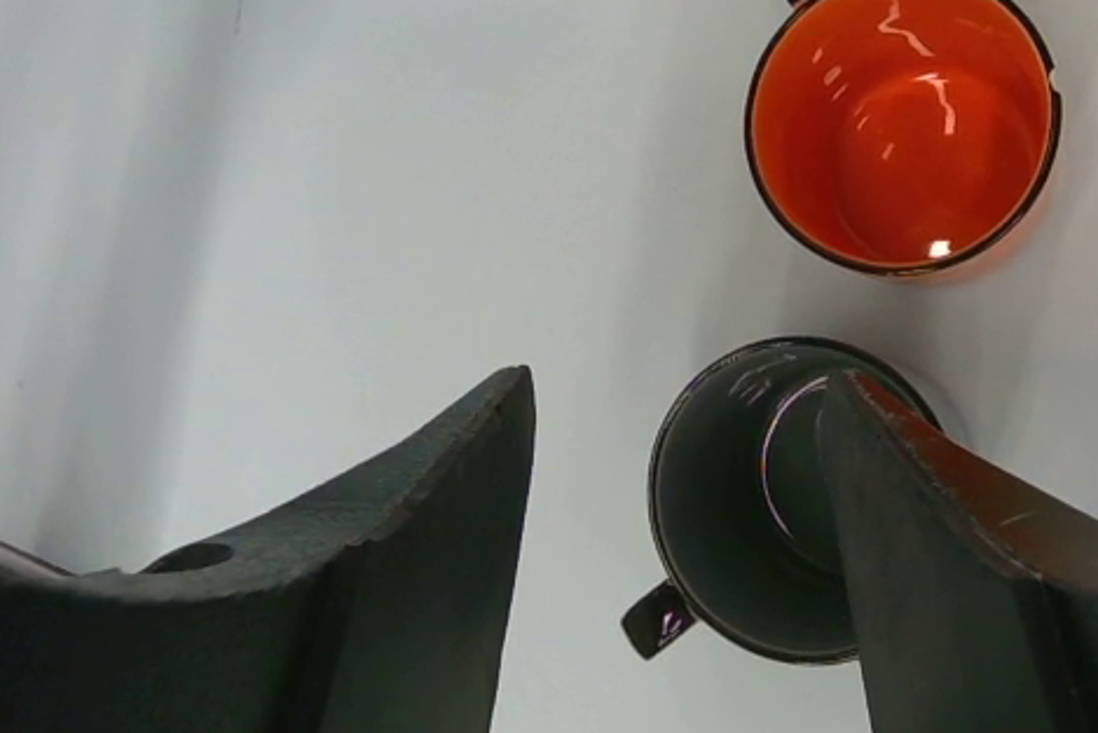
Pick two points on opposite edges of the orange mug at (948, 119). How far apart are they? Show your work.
Physical size ≈ 8.4 cm
Opposite edges: (751, 93), (1059, 134)
Size in the image = √((1059 - 751)² + (134 - 93)²) = 311 px
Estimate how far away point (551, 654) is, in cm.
37.1
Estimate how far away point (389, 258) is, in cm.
42.5
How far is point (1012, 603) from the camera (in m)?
0.064
